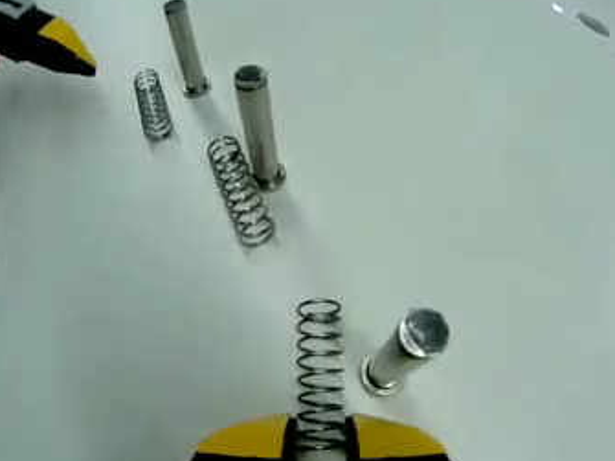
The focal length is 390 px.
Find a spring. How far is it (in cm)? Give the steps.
Position in the image: (318, 357)
Opposite edges: (298, 374), (344, 374)
Size in pixels = 344 - 298 = 46 px
Real size ≈ 1.6 cm
Depth = focal length × real size / size in pixels = 390 × 1.6 / 46 = 13.6 cm
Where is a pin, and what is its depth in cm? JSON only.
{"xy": [399, 353], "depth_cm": 8.3}
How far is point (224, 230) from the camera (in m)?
0.16
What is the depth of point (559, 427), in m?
0.12
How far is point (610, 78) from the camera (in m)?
0.23
